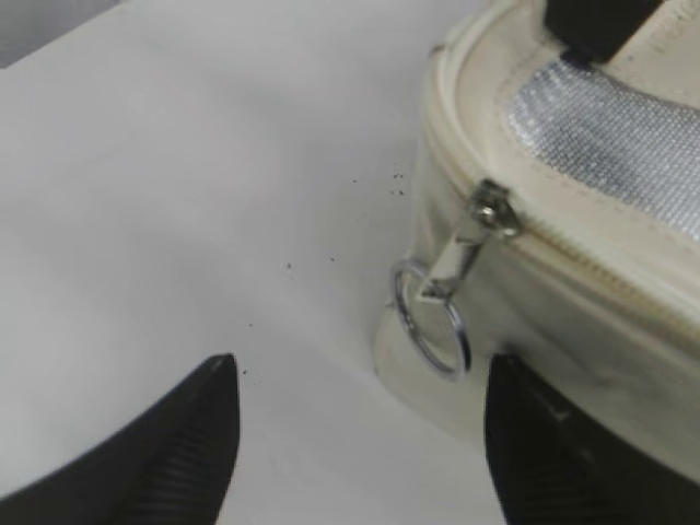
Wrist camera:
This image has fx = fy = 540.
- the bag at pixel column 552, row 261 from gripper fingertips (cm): 5.2
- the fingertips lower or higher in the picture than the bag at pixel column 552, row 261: lower
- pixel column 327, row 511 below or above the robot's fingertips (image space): below
